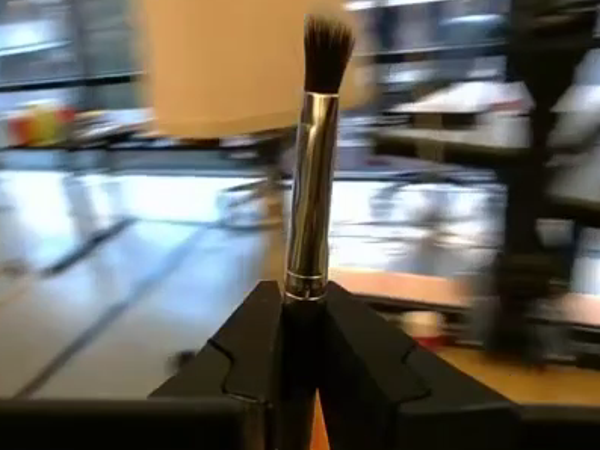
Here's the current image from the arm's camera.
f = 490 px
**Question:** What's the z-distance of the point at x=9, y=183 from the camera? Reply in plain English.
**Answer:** The estimated depth of the point at x=9, y=183 from the camera is 4.21 metres.

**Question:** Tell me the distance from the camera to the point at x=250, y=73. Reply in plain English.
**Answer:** From where the picture was taken, the point at x=250, y=73 is about 0.45 metres away.

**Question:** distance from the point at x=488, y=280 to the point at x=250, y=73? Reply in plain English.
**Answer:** As the crow flies, the point at x=488, y=280 to the point at x=250, y=73 is 0.42 metres.

